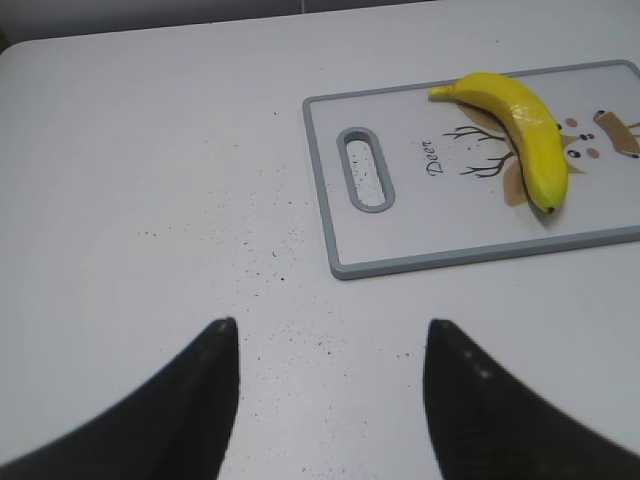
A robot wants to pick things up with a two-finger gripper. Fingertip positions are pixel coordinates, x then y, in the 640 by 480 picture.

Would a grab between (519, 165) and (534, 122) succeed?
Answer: No

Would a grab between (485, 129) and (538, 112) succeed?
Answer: Yes

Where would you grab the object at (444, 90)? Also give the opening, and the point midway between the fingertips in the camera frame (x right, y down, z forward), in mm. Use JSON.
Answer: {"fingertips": [[493, 165], [574, 150]], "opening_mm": 75, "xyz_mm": [186, -60, 436]}

